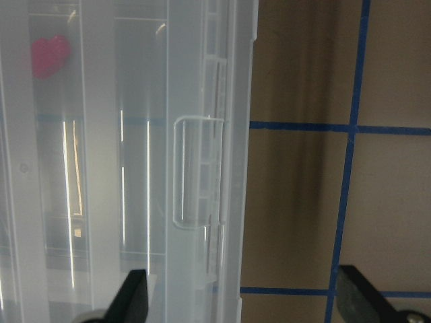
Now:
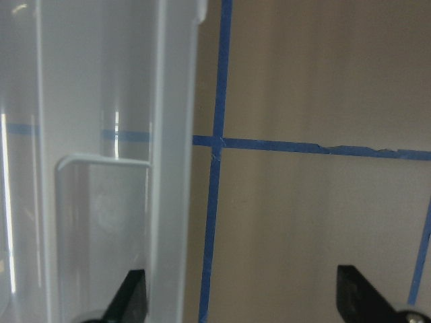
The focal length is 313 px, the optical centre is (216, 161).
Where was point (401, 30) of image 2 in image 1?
out of view
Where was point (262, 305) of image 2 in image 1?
[382, 258]
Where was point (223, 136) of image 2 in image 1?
[357, 124]
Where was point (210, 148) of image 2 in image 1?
[347, 133]
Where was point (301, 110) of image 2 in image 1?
[417, 102]
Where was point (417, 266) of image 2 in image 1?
out of view
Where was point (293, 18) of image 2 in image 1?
[412, 33]
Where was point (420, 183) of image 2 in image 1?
out of view
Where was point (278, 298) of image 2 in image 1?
[395, 252]
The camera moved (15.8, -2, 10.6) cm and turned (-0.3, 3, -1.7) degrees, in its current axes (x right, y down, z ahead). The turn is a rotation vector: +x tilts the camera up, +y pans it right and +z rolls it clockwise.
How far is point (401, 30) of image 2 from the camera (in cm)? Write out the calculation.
Same point in image 1: out of view, so can't triangulate
Depth: about 30.4 cm
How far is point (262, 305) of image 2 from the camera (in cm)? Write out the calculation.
Same point in image 1: (382, 258)
Lens distortion: small
Corrected for the turn = (382, 258) rotated by (0.3, -3, 1.7) degrees = (358, 258)
Parallax in x = 358 - 262 = 96 px
Pixels from centre = 358 - 216 = 142 px
Depth = (focal length * move right - pixels from centre * move ahead) / parallax = (313 * 15.8 - 142 * 10.6) / 96 = (4945.4 - 1505.2) / 96 = 3440.2 / 96 = 35.8 cm
